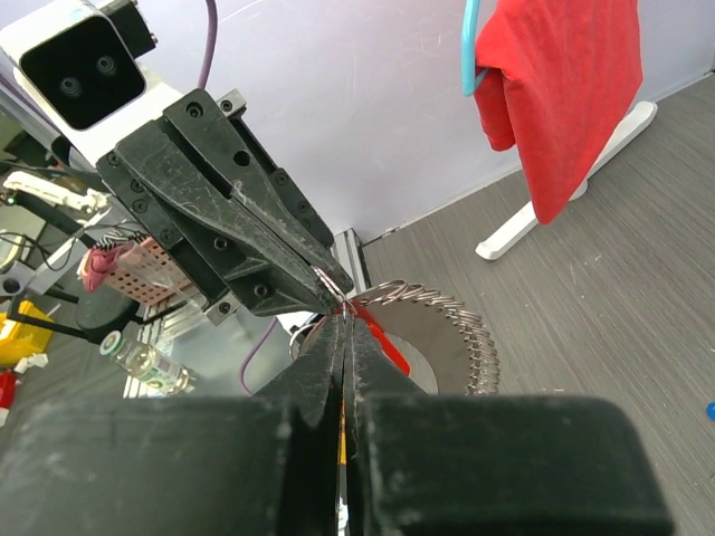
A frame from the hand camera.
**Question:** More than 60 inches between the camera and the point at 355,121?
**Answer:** No

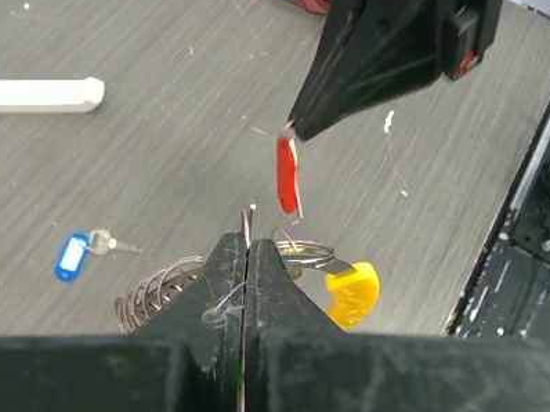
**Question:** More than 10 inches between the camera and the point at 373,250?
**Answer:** Yes

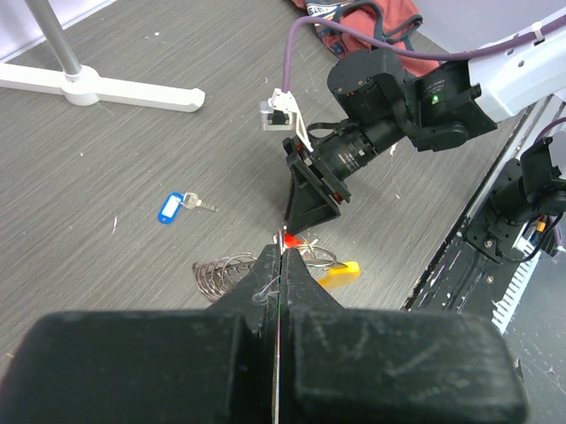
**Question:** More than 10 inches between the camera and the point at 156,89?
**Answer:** Yes

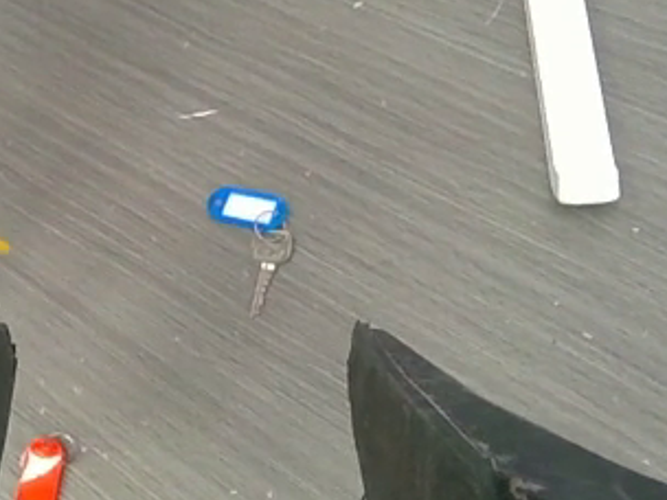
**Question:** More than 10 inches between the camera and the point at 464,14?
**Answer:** Yes

